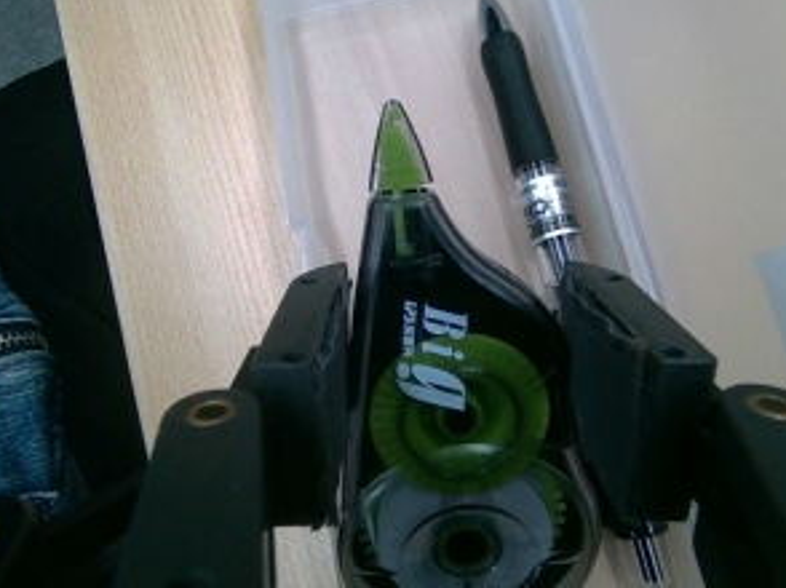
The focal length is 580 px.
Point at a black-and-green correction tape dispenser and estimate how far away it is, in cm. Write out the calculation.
Position in the image: (466, 501)
Endpoints: (354, 342), (566, 350)
Apparent size = √((566 - 354)² + (350 - 342)²) = 212 px
Physical size ≈ 3.3 cm
Depth = focal length × physical size / apparent size = 580 × 3.3 / 212 = 9.0 cm
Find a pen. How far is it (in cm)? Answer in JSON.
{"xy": [541, 188], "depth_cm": 14.0}
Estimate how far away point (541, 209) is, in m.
0.139
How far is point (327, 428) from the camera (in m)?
0.074
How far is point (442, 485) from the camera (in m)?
0.086
